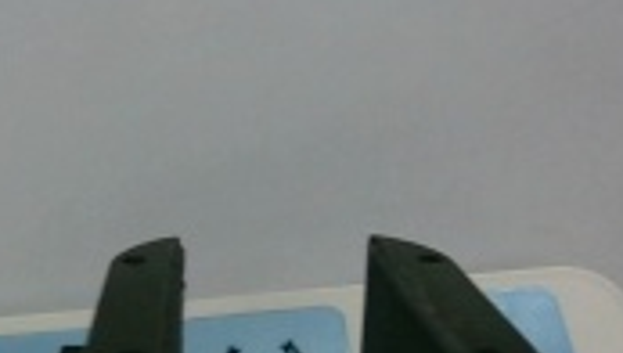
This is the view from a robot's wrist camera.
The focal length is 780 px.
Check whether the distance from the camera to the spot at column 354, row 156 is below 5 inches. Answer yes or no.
No

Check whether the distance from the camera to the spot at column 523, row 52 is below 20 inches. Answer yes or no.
Yes

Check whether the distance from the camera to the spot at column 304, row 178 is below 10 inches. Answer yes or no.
Yes

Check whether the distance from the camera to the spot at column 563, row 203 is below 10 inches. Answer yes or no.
Yes

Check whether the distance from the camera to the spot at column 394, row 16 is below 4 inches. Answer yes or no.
No

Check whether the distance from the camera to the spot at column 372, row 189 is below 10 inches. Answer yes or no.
Yes

